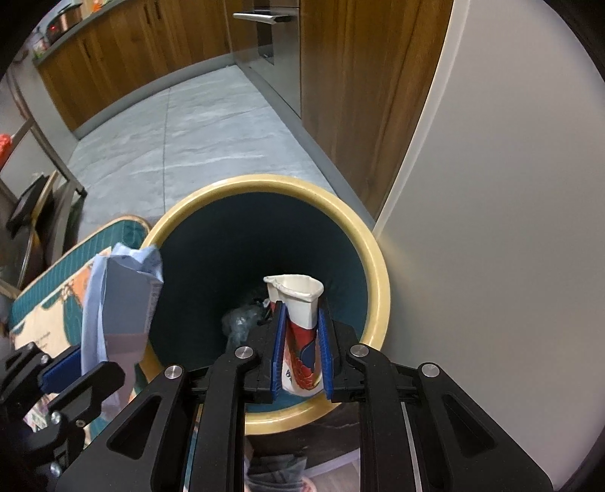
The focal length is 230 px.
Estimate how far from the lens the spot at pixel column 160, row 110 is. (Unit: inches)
It's roughly 34.0 in from the lens.
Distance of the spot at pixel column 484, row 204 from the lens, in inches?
Looks like 3.5 in.
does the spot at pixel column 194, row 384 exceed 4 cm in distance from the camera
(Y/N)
Y
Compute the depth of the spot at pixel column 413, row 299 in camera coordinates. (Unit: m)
I'd estimate 0.185 m.
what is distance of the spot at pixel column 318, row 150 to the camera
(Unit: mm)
The camera is 551 mm from the spot at pixel column 318, row 150.
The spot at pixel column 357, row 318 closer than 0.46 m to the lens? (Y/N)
Y
